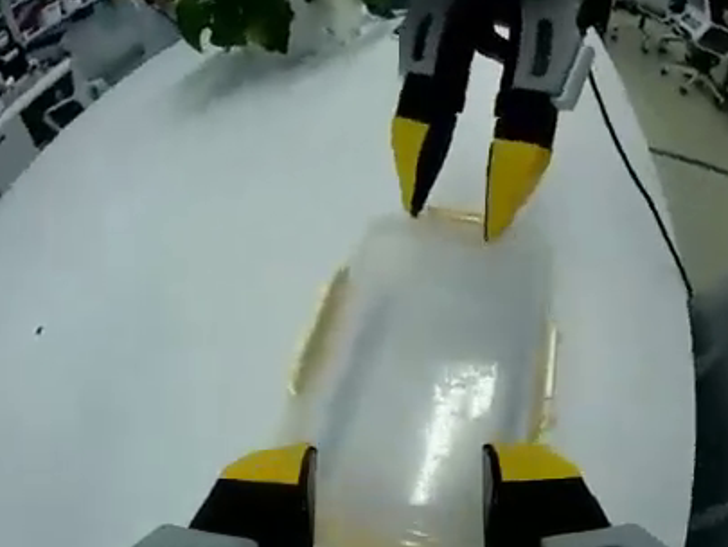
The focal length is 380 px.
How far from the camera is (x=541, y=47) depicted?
0.13 meters

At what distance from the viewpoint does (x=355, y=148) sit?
0.38 m

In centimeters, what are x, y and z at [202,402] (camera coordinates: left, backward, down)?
(11.5, -23.9, 8.8)

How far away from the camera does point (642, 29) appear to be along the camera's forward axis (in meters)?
2.41

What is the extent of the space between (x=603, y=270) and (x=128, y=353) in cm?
38.9

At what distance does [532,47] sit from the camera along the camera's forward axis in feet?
0.43

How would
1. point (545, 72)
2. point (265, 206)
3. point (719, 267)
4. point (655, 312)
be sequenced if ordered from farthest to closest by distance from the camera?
point (719, 267) → point (265, 206) → point (655, 312) → point (545, 72)

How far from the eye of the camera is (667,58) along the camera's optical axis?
6.857 feet

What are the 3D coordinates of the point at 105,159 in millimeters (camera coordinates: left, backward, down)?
(437, -505, -181)

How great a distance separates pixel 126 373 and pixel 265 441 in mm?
142

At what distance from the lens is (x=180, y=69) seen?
713 mm

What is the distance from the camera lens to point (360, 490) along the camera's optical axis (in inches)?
7.55

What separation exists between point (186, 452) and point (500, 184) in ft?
0.82

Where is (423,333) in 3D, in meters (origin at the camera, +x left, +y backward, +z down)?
(-0.038, -0.246, 0.039)

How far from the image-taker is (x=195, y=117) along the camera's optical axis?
20.06 inches

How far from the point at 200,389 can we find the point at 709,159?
7.816 ft

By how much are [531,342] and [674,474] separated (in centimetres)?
13.7

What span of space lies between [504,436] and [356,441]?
8.6 centimetres

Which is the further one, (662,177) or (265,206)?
(662,177)

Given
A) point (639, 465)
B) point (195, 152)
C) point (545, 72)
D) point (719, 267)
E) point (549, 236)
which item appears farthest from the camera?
point (719, 267)

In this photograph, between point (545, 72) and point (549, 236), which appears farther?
point (549, 236)

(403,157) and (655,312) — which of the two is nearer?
(403,157)

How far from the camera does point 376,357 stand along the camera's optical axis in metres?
0.24
